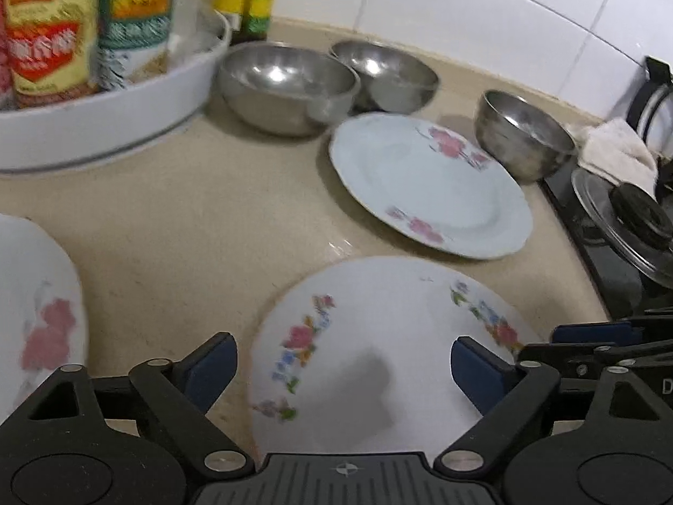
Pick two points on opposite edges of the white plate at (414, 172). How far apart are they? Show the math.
Real size: about 17.2 cm
Edge pixels: (333, 135), (529, 233)
Size in the image = sqrt((529 - 333)^2 + (233 - 135)^2) = 219 px
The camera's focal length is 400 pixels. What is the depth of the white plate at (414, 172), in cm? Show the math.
Depth = focal length * real size / size in the image = 400 * 17.2 / 219 = 31.4 cm
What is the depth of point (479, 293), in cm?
23.2
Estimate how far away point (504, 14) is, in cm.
43.2
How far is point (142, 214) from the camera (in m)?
0.224
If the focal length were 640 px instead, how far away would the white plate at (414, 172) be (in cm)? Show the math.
Depth = focal length * real size / size in the image = 640 * 17.2 / 219 = 50.3 cm
